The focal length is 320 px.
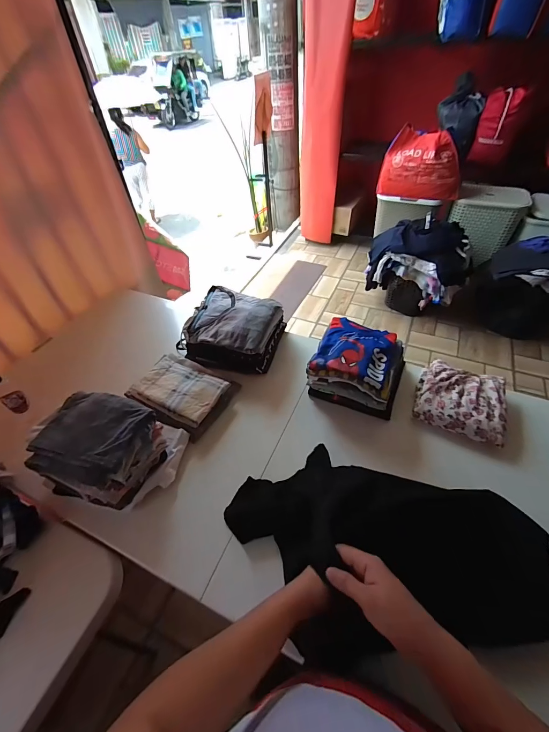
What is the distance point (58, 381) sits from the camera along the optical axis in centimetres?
116.8

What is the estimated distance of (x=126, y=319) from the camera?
1301mm

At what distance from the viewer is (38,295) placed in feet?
3.481

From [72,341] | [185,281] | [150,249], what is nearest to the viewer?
[72,341]

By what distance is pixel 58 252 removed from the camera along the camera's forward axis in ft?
3.509

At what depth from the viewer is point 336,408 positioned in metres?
0.859

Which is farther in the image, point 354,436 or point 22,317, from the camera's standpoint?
point 22,317

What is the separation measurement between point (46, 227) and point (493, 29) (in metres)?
2.515

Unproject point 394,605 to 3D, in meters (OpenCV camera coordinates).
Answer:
(0.129, 0.256, 0.342)

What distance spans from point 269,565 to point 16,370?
3.348 ft

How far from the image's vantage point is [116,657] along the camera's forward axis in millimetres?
988

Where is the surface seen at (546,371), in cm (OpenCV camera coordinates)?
(156.5, 3.2, 183.3)

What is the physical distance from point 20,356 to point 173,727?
3.728ft

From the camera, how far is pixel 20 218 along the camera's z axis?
957 millimetres

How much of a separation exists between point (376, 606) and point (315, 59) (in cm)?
289.7

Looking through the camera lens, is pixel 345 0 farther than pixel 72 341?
Yes

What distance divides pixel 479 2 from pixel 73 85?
2099 mm

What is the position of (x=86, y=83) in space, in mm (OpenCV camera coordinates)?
(-605, -908, 1023)

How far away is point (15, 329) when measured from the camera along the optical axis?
102.7 centimetres

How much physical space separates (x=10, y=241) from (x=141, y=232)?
0.500 m

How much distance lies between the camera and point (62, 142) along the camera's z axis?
991mm

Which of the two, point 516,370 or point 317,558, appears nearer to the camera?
point 317,558

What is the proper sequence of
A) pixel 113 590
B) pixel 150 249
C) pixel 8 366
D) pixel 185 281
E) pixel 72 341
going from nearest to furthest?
pixel 113 590 → pixel 8 366 → pixel 72 341 → pixel 150 249 → pixel 185 281
